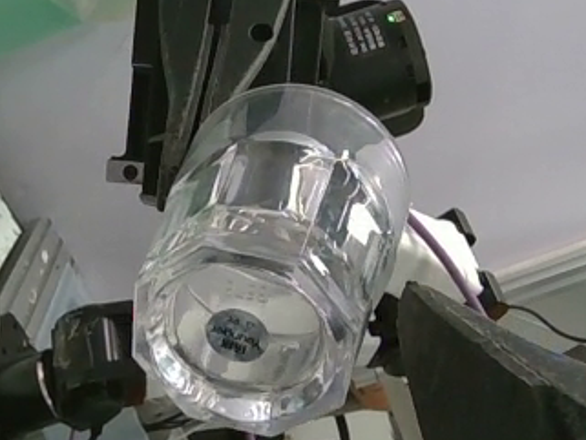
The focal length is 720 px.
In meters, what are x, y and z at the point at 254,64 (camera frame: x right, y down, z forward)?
(-0.013, -0.051, 0.237)

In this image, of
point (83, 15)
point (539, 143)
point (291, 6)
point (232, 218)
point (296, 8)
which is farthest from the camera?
point (539, 143)

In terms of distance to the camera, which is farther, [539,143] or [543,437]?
[539,143]

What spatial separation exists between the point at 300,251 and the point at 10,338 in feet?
1.874

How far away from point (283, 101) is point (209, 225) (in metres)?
0.049

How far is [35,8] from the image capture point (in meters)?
0.536

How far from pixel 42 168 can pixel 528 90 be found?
55.3 cm

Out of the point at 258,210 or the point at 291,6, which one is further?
the point at 291,6

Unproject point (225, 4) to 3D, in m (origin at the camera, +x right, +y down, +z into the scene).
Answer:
(-0.024, -0.076, 0.252)

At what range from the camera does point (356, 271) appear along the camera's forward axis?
15.1 centimetres

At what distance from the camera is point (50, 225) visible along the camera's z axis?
83.2 centimetres

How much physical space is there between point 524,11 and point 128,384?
55.9cm

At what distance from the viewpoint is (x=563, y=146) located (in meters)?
0.855

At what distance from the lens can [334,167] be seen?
0.164 meters

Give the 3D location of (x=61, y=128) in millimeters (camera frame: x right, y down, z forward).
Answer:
(-262, -103, 783)

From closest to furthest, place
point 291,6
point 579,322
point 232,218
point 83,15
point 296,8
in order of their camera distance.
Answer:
point 232,218, point 291,6, point 296,8, point 83,15, point 579,322

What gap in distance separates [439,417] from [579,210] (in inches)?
32.66

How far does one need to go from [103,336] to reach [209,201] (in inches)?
16.72

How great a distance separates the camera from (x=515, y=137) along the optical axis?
84.4 cm

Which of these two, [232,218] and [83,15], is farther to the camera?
[83,15]

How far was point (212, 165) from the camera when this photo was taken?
168 millimetres

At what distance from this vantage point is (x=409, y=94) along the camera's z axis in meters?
0.351

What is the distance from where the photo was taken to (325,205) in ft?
0.507
